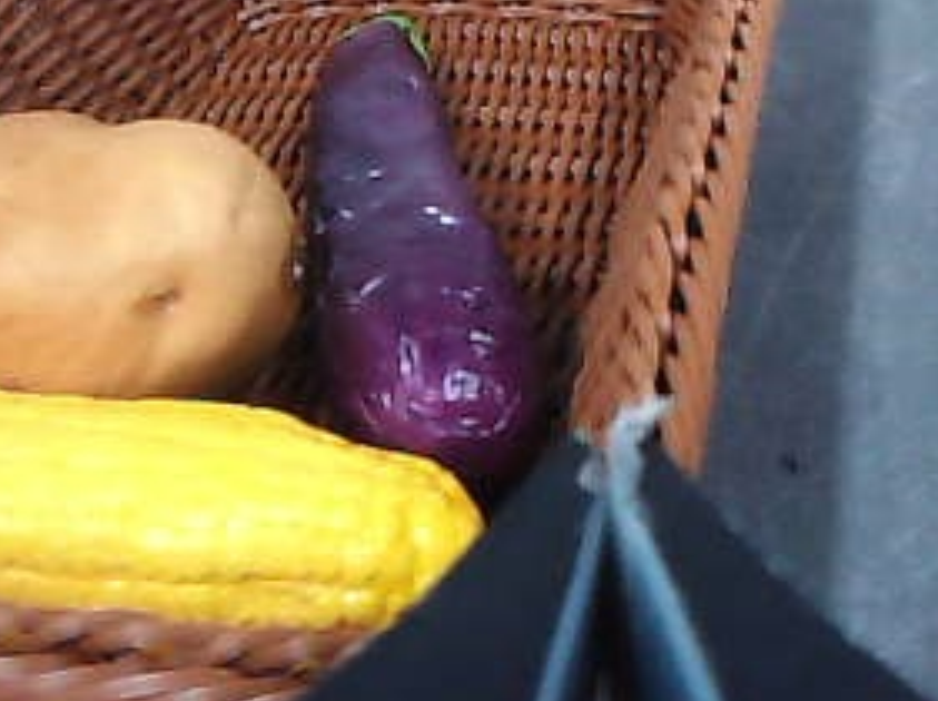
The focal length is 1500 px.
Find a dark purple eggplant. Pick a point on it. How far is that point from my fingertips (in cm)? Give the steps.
Where the fingertips would meet: pixel (625, 465), depth ≈ 13.4 cm
Dark purple eggplant: pixel (425, 338), depth ≈ 25.1 cm
Ahead = object depth - fingertip depth = 25.1 - 13.4 = 11.7 cm
Right of the fingertips ≈ -3.4 cm
Down from the fingertips ≈ 0.1 cm
Distance = √(ahead² + right² + down²) = √(11.7² + (-3.4)² + 0.1²) = 12.2 cm
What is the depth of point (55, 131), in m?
0.270
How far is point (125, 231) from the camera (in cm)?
25.4
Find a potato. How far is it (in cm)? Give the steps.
Position in the image: (18, 248)
Edges: (17, 389), (39, 116)
Size in the image = √((39 - 17)² + (389 - 116)²) = 274 px
Physical size ≈ 5.0 cm
Distance from the camera = focal length · physical size / size in the image = 1500 · 5.0 / 274 = 27.4 cm
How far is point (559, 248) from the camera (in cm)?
33.5
